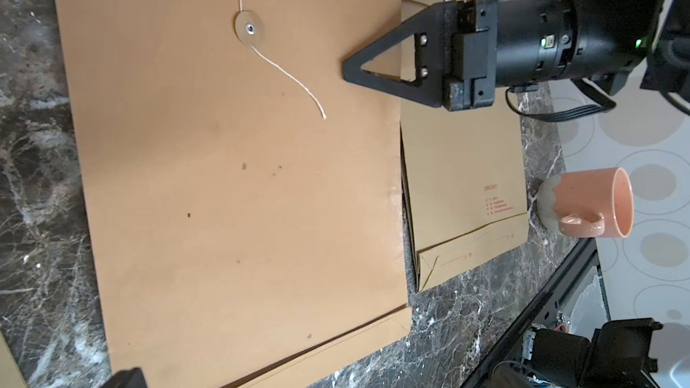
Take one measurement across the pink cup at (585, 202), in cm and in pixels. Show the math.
Physical span ≈ 9.0 cm
Opposite edges: (585, 170), (585, 238)
Apparent span = 238 - 170 = 68 px
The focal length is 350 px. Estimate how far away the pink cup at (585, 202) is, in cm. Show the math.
Distance from the camera = focal length × physical span / apparent span = 350 × 9.0 / 68 = 46.3 cm
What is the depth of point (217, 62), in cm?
24.7
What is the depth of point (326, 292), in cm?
28.7
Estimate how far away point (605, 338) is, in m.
0.395
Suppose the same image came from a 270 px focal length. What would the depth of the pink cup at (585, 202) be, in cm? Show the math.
Distance from the camera = focal length × physical span / apparent span = 270 × 9.0 / 68 = 35.7 cm
